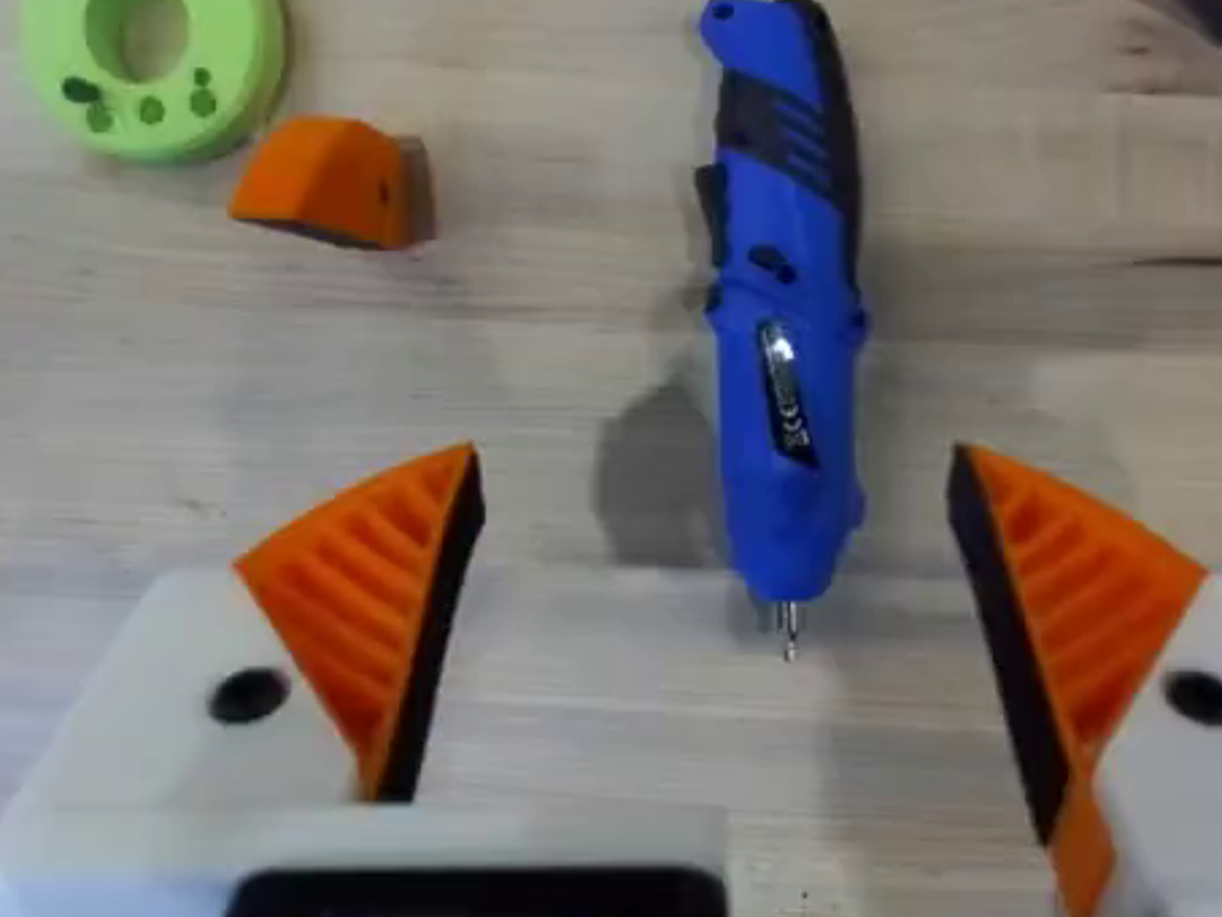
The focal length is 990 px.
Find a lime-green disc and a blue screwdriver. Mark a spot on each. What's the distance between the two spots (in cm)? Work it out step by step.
Lime-green disc: at (176, 117), depth ≈ 34.2 cm
Blue screwdriver: at (783, 179), depth ≈ 32.0 cm
Gap across the image ≈ 21.1 cm
Depth gap = 34.2 − 32.0 = 2.2 cm
Straight-line distance = √(gap across the image² + depth gap²) = √(21.1² + 2.2²) = 21.2 cm
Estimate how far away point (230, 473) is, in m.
0.38
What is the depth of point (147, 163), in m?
0.36
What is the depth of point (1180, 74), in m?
0.35
